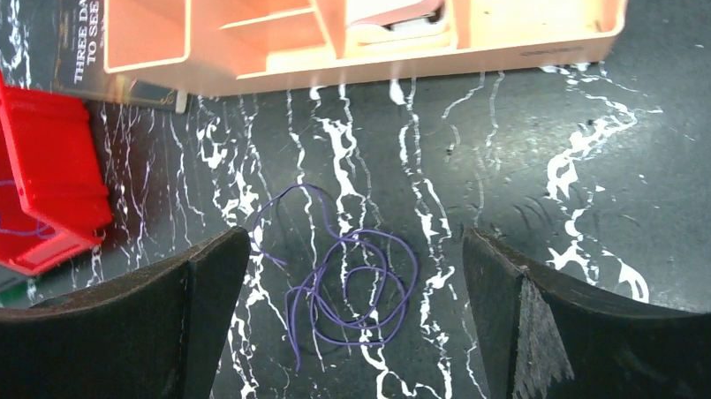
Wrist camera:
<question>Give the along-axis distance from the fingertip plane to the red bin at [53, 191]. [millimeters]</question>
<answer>Approx. 149 millimeters.</answer>
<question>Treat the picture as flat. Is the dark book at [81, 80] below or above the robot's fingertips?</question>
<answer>In the picture, the dark book at [81, 80] is above the robot's fingertips.</answer>
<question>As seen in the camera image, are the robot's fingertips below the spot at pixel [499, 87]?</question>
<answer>Yes.</answer>
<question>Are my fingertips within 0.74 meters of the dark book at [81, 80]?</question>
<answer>yes</answer>
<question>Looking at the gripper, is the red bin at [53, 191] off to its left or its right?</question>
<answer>Left, no doubt.</answer>
